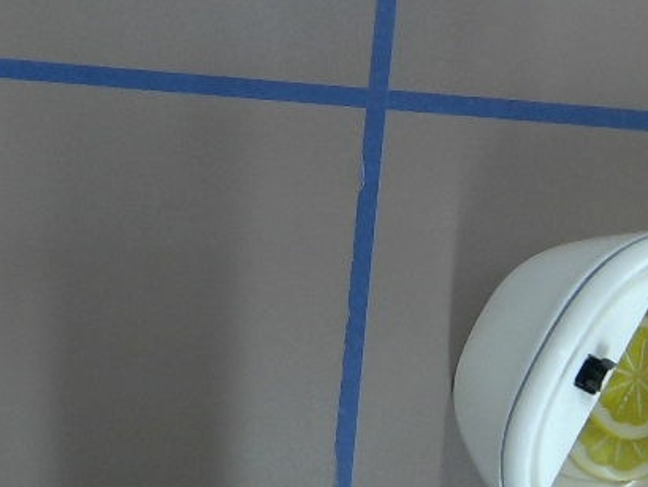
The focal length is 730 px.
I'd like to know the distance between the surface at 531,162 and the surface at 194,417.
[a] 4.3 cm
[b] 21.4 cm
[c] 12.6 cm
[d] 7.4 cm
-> b
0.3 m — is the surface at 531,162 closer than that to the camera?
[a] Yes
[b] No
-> b
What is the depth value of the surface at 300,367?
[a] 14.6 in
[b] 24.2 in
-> a
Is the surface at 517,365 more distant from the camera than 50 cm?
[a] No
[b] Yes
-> a
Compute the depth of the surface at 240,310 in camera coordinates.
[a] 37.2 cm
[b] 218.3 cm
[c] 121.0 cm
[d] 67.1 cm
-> a
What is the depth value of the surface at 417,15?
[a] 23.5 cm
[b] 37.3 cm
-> b
